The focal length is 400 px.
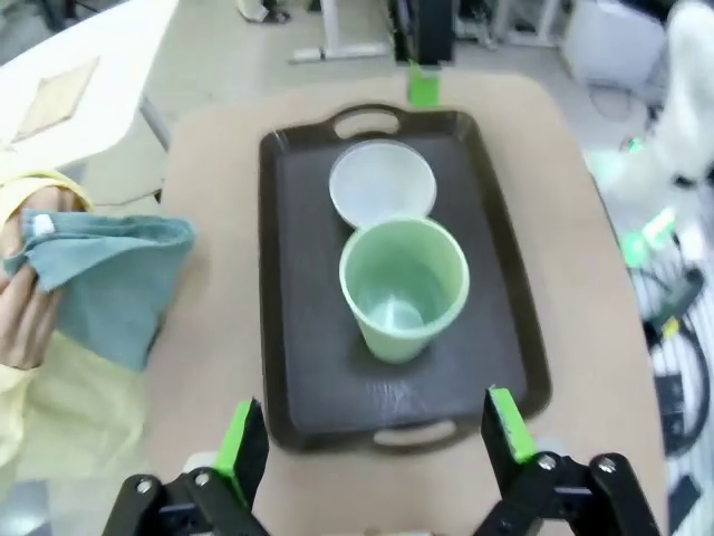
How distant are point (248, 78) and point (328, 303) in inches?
73.37

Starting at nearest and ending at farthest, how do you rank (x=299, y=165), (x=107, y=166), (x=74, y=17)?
(x=299, y=165)
(x=107, y=166)
(x=74, y=17)

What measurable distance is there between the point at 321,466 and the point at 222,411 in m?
0.12

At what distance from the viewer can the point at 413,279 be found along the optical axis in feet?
1.23

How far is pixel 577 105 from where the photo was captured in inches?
68.54

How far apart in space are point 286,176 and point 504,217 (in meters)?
0.28

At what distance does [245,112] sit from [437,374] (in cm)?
45.4

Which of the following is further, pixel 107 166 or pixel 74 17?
pixel 74 17

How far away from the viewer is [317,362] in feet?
1.36

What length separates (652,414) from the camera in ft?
1.22

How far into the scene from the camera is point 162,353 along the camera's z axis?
42.6 cm

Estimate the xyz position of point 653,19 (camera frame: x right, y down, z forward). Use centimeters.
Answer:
(148.6, -127.6, 132.2)

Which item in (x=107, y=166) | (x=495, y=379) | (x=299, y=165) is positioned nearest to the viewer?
(x=495, y=379)

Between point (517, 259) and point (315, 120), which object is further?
point (315, 120)

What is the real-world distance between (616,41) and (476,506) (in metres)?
2.18

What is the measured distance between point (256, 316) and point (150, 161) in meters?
1.63

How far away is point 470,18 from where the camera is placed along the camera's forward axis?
71.93 inches

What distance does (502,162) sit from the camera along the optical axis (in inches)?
19.93

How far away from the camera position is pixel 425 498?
35.8 centimetres

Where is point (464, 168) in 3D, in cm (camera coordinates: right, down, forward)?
(14.1, -13.8, 50.1)

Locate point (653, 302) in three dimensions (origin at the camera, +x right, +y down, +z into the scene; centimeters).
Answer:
(51.9, 4.8, 57.4)

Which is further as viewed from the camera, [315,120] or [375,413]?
[315,120]

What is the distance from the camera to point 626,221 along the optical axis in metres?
0.61
